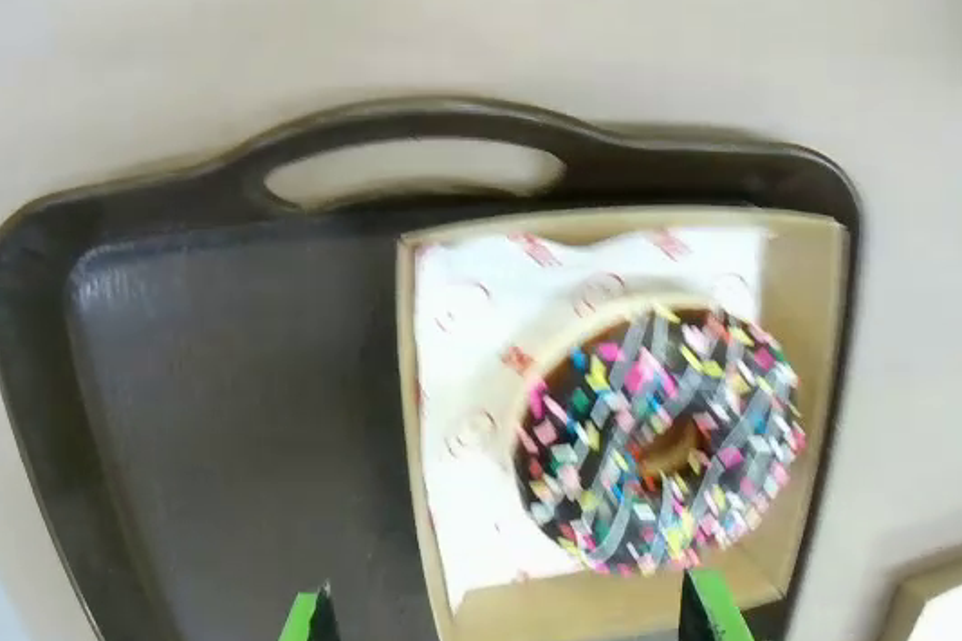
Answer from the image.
The shallow brown cardboard box near (576, 609) or the donut: which one is farther away from the camera? Return JSON.
Answer: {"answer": "shallow brown cardboard box"}
width of the donut? Measure in m. Return JSON.
Answer: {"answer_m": 0.091}
